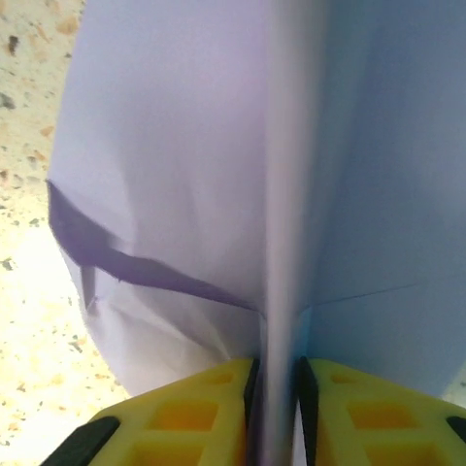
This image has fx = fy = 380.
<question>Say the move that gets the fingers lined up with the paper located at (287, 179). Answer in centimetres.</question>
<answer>right: 0.1 centimetres, up: 4.7 centimetres</answer>
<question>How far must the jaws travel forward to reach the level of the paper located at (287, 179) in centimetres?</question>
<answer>about 1.1 centimetres</answer>
